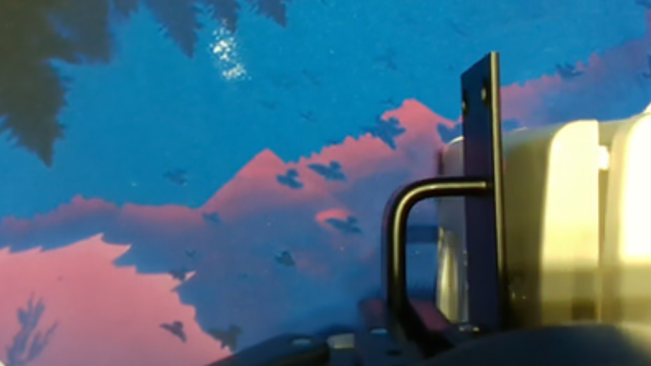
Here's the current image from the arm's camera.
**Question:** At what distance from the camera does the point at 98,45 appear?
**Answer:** I'd say 35.9 cm.

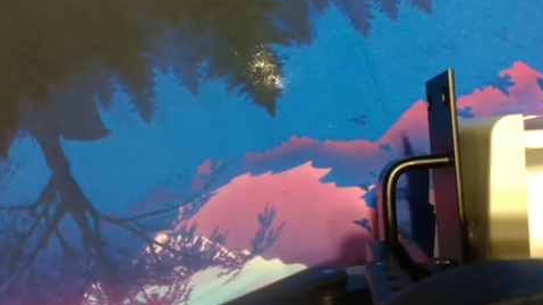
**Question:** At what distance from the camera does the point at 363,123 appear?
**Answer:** I'd say 36.8 cm.

